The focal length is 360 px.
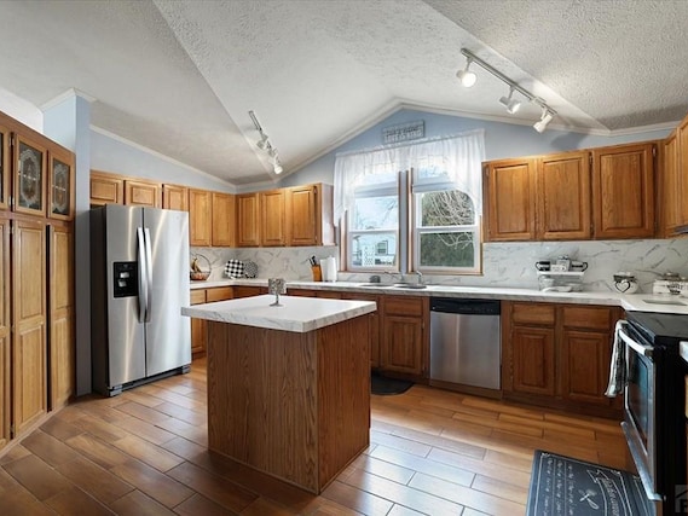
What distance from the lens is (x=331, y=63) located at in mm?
3166

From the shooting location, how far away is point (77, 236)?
3.19m

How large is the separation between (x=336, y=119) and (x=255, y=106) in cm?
93

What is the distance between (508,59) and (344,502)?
294 cm

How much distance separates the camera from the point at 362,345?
236 cm

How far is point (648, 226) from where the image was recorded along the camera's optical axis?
115 inches

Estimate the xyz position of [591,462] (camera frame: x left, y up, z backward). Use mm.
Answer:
(-1473, -1216, -2194)

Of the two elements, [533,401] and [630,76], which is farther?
[533,401]

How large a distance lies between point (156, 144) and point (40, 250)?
2.04m

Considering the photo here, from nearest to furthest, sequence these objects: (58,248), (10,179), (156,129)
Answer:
(10,179) → (58,248) → (156,129)

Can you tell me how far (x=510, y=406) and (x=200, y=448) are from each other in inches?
95.0

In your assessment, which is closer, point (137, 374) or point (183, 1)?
point (183, 1)

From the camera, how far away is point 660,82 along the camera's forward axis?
2.51 meters

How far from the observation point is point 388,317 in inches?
144

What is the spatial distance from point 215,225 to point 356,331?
11.1 feet

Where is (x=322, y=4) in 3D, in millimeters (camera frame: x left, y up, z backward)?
(151, 1739, -2482)

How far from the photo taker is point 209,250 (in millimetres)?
5169

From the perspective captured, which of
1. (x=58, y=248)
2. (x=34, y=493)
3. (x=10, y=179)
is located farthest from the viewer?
(x=58, y=248)

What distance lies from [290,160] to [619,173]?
3481mm

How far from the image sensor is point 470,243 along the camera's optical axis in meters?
3.94

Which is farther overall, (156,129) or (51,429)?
(156,129)

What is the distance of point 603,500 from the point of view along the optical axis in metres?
1.85

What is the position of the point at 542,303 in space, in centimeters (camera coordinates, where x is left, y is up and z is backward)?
(-161, -37, -299)
